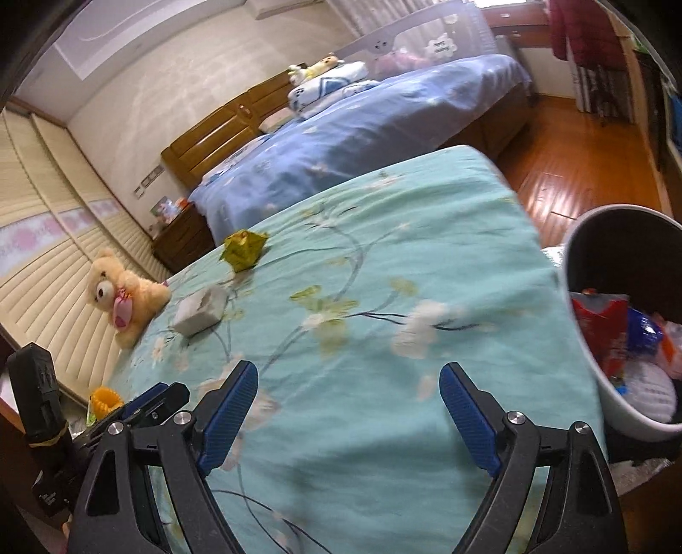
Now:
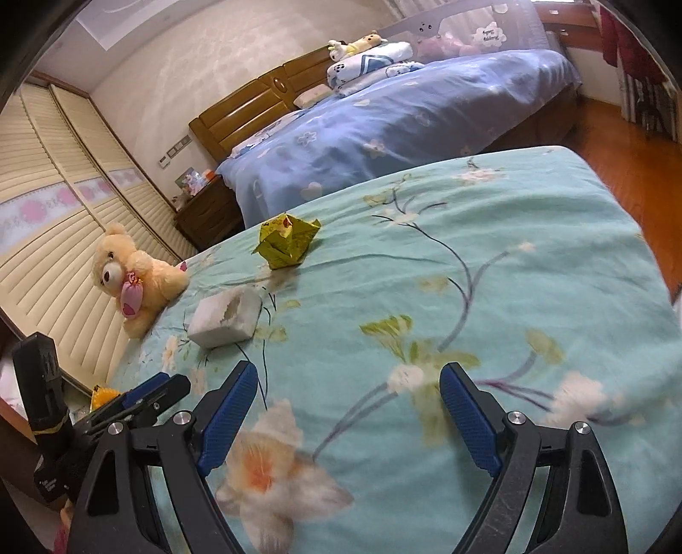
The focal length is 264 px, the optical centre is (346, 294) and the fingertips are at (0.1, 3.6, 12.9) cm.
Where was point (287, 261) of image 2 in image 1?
[245, 264]
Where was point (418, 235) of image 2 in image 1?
[333, 232]
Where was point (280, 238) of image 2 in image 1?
[238, 246]
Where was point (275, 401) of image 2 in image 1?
[234, 355]
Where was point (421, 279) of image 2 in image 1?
[329, 260]
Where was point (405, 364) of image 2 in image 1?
[313, 313]
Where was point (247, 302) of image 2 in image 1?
[217, 294]
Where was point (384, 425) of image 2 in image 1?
[299, 352]
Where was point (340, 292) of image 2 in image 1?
[279, 278]
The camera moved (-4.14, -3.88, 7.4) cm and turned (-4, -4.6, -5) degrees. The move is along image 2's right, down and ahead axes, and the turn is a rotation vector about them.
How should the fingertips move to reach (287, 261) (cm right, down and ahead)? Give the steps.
Same point in image 1: (245, 264)
Lens distortion: too large to triangulate
Estimated depth ≈ 24.9 cm
Right of the camera ≈ -5.7 cm
Down from the camera ≈ -3.2 cm
From the fingertips = (right, down, depth) - fingertips = (-5.7, -3.2, 24.9) - (0.1, 3.6, 12.9) = (-5.8, -6.8, 12.0) cm
Between the fingers? no
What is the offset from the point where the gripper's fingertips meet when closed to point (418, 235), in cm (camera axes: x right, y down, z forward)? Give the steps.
Same point in image 1: (333, 232)
Lens distortion: too large to triangulate
Estimated depth ≈ 19.5 cm
Right of the camera ≈ 5.6 cm
Down from the camera ≈ -4.6 cm
From the fingertips = (right, down, depth) - fingertips = (5.6, -4.6, 19.5) - (0.1, 3.6, 12.9) = (5.5, -8.2, 6.6) cm
Between the fingers? no
